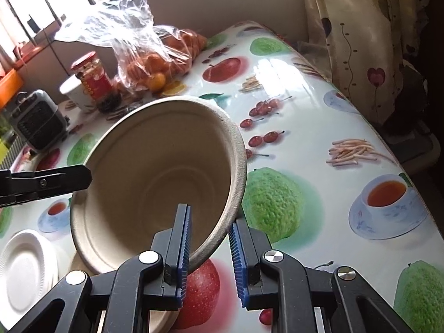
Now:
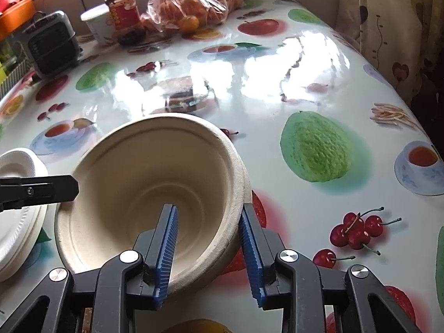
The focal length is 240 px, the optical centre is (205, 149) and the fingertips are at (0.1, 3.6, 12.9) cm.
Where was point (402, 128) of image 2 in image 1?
[363, 165]
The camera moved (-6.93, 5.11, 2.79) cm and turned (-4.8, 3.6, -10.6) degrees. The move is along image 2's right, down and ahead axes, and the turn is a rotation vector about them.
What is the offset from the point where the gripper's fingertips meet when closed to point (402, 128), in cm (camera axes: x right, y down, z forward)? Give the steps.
Match in image 1: (363, 165)
Lens distortion: too large to triangulate
Estimated depth ≈ 19.8 cm
Right of the camera ≈ 21.9 cm
Down from the camera ≈ -2.2 cm
From the fingertips = (right, down, depth) - fingertips = (21.9, -2.2, 19.8) - (0.1, 3.6, 12.9) = (21.8, -5.8, 6.9) cm
Between the fingers? no
